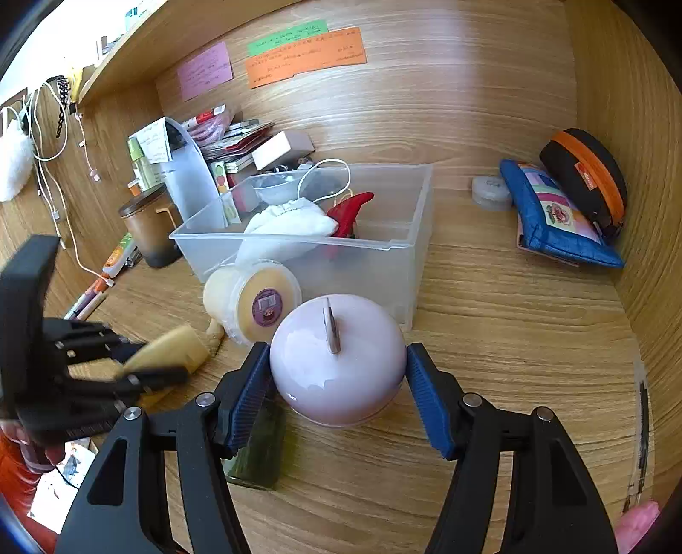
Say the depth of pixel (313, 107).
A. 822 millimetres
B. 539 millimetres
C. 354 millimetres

C.

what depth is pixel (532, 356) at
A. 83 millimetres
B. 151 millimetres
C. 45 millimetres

B.

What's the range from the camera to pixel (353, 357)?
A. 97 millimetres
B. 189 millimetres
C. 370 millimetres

A.

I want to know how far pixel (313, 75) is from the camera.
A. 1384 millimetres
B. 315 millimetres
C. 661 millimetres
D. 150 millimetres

B.

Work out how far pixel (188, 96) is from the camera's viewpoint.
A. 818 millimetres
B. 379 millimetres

B.

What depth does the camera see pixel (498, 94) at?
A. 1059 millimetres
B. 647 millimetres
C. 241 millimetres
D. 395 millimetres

C.

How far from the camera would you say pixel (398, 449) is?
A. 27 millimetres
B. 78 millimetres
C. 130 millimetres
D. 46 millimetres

C.

